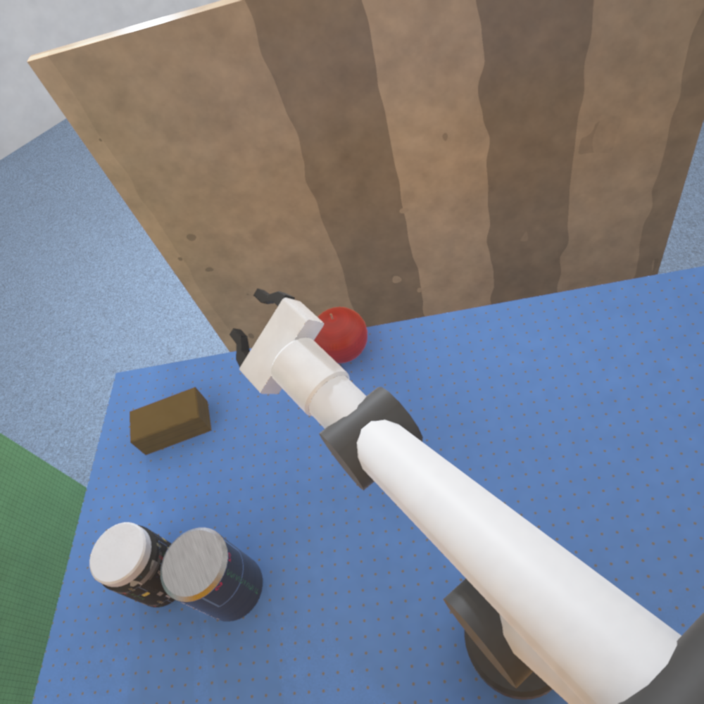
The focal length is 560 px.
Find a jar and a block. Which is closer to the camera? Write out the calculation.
Jar: pixel (131, 563), depth ~ 58.6 cm
Block: pixel (170, 421), depth ~ 76.6 cm
Comparison: 58.6 < 76.6
Answer: jar
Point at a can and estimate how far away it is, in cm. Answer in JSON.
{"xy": [211, 575], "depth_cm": 55.7}
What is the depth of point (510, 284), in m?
1.279
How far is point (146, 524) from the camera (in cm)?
73.2
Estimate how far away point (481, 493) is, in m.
0.406
